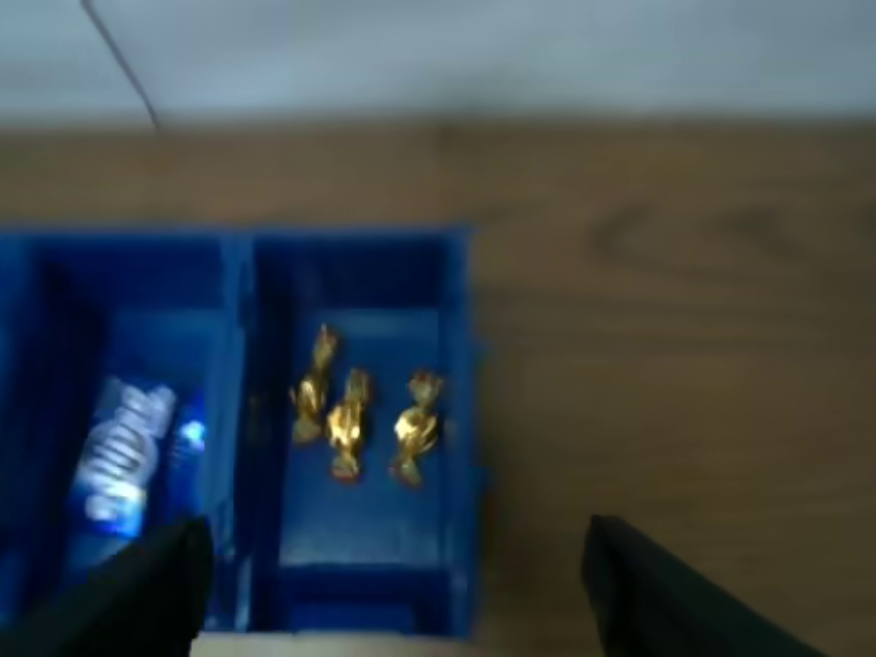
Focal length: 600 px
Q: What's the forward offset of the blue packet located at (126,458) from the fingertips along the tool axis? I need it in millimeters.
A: 150mm.
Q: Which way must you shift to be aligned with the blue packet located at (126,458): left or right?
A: Left.
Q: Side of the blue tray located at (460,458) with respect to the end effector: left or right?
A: Right.
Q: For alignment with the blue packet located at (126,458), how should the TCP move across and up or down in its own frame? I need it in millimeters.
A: Left by 138mm, down by 116mm.
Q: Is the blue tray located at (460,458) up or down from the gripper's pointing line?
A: Down.
